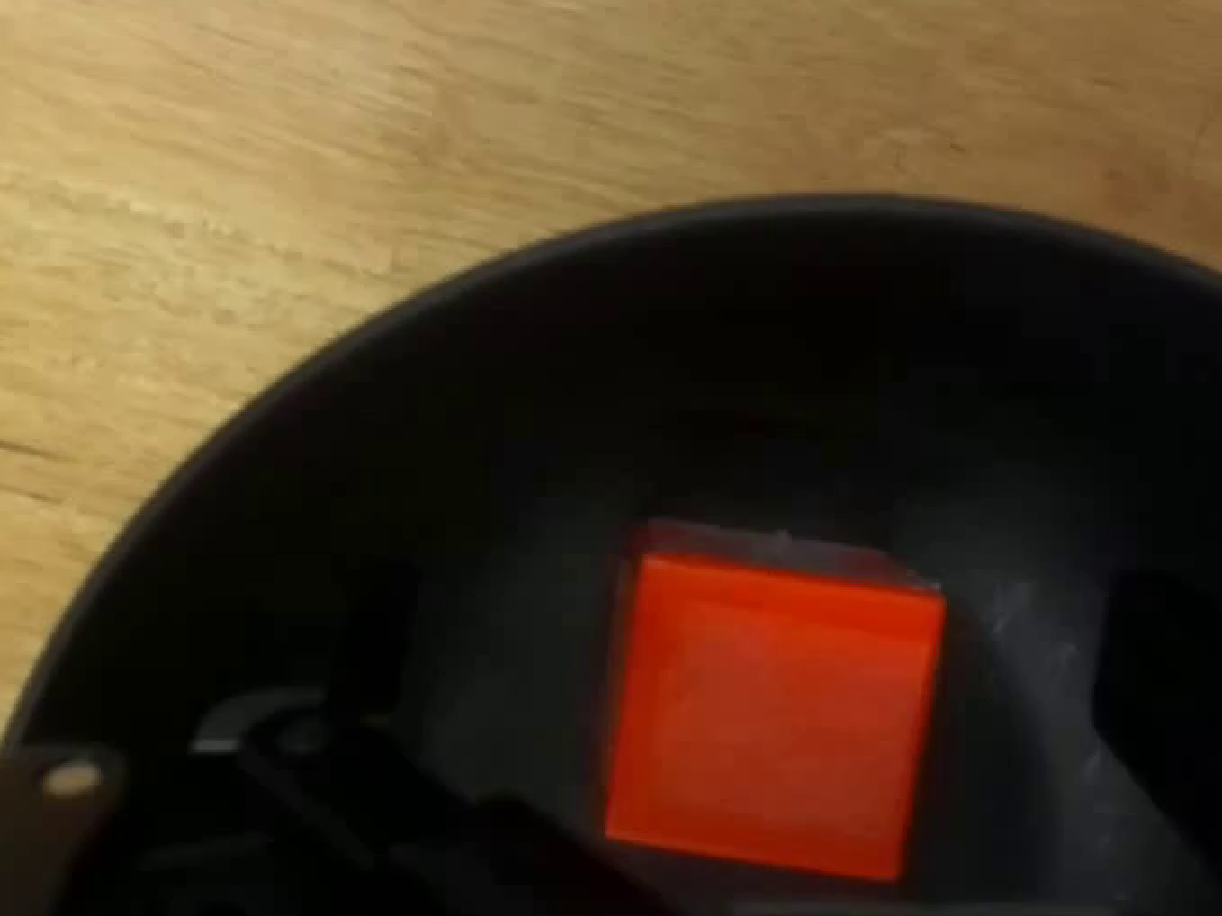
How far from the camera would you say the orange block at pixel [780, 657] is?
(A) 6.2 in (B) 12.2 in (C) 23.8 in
A
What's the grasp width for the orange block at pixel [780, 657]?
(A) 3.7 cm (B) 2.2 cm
A
